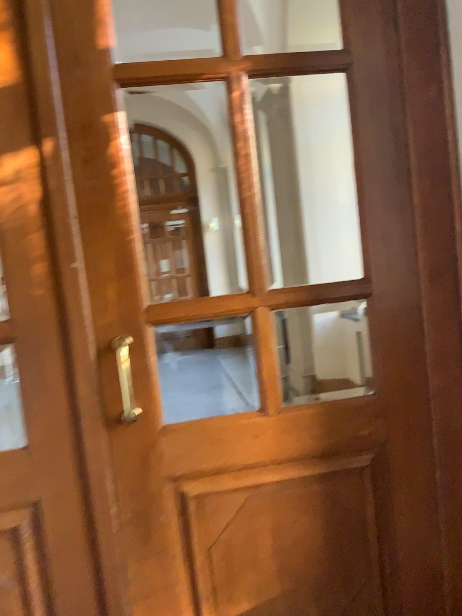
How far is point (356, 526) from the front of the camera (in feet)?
5.47

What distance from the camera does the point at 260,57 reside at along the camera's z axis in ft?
5.04

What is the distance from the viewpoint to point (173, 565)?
5.22 ft

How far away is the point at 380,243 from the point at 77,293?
3.06 feet

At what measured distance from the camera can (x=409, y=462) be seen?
5.48 ft

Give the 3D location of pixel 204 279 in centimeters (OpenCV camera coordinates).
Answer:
(-8, -7, 159)

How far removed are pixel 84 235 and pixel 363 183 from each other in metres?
0.86

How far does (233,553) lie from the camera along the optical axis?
1617mm

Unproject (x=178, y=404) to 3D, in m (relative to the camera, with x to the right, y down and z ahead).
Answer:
(-0.16, 0.32, 1.57)

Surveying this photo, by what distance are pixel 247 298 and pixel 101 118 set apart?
68cm

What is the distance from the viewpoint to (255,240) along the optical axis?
156cm

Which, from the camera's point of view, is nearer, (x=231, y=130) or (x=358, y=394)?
(x=231, y=130)

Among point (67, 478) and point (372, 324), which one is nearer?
point (67, 478)

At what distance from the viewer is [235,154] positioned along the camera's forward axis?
1.52m

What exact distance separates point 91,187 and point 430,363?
3.88 ft

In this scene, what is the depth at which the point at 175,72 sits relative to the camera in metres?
1.50

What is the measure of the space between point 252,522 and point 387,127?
131 centimetres

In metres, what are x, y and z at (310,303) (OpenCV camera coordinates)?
(0.25, 0.01, 1.61)

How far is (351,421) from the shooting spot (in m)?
1.63

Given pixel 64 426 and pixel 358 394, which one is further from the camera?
pixel 358 394

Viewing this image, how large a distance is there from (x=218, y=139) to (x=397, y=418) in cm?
149
